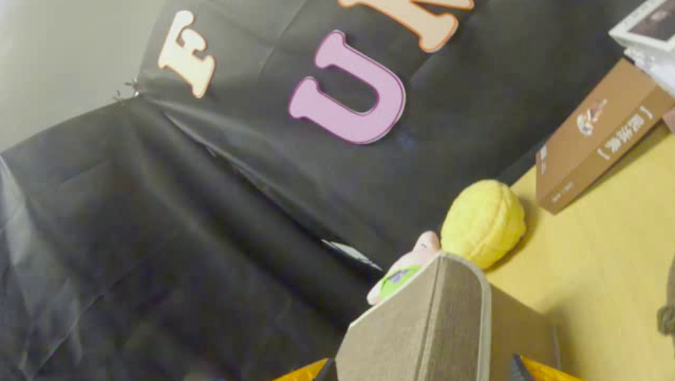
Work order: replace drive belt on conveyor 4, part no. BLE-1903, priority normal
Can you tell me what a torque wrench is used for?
A torque wrench is used to tighten a bolt or nut to a specific torque.
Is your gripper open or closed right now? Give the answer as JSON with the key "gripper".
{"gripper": "open"}
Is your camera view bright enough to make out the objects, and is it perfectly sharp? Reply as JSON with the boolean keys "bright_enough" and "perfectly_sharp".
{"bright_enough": true, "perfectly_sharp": false}
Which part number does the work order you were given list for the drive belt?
BLE-1903
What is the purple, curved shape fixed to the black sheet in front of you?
A letter U
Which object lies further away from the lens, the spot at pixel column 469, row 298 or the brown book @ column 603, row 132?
The brown book @ column 603, row 132
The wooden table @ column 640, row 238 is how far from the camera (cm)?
26.9cm
